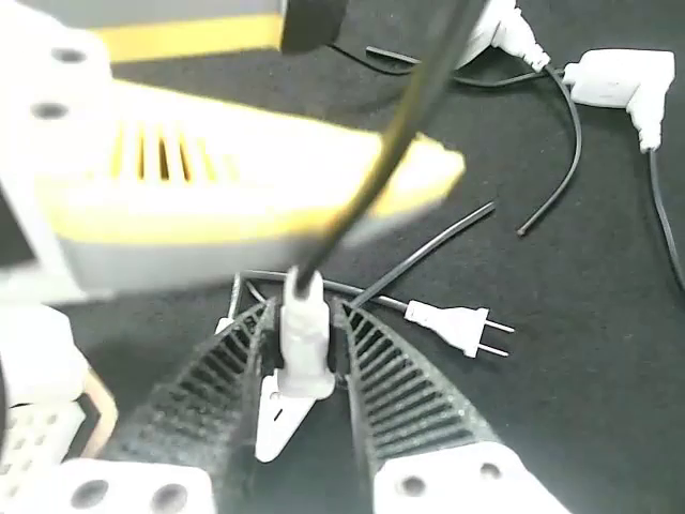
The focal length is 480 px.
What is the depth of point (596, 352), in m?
0.248
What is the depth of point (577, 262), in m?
0.267
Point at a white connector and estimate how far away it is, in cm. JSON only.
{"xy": [632, 80], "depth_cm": 28.6}
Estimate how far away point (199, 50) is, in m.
0.111
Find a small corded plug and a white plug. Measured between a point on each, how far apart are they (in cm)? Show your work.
Small corded plug: at (460, 326), depth ≈ 24.3 cm
White plug: at (305, 377), depth ≈ 12.3 cm
Gap across the image ≈ 7.0 cm
Depth gap = 24.3 − 12.3 = 12.0 cm
Distance = √(gap across the image² + depth gap²) = √(7.0² + 12.0²) = 13.9 cm
